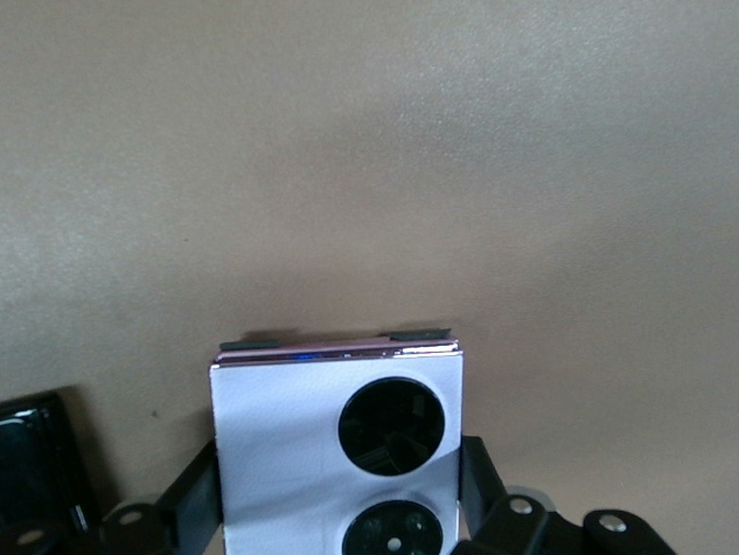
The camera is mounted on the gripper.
[request] the surface at 285,175 further from lens than the surface at 535,460
Return a boolean.
[reply] False
[request] How far away does the small lilac phone located at 283,448 sit from the point where this was shot?
[reply] 0.130 m
[request] Report the depth value at the surface at 432,189.
[reply] 0.138 m
[request] What's the camera depth reading for the surface at 708,134?
[reply] 0.145 m
[request] What distance separates the surface at 285,175 from the small lilac phone located at 283,448?
[reply] 0.079 m
[request] Could you check if the surface at 552,172 is closer to the camera than 0.072 m? Return a boolean.
[reply] False
[request] What is the distance between the camera and the surface at 29,262?
[reply] 0.128 m
[request] Guess how far the surface at 572,389 is from the lens.
[reply] 0.155 m
